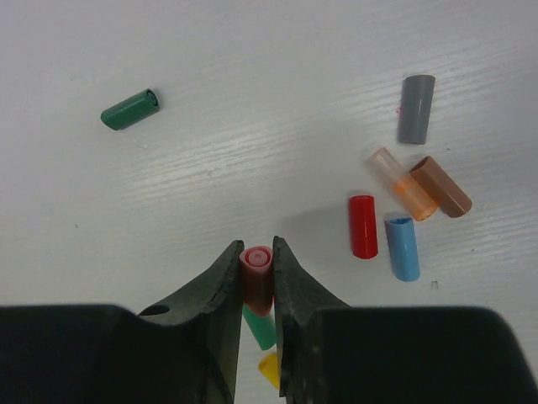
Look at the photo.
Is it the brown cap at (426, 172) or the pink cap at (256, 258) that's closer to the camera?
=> Should be the pink cap.
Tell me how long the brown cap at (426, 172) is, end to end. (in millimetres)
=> It comes to about 31 millimetres.
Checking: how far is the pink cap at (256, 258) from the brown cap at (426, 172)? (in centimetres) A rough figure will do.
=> roughly 9 centimetres
